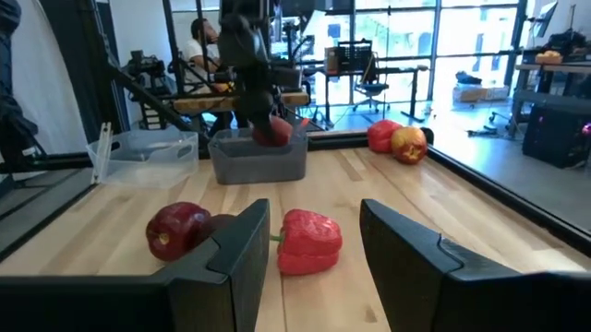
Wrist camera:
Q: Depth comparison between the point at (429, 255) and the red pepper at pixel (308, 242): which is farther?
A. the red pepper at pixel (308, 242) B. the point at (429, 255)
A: A
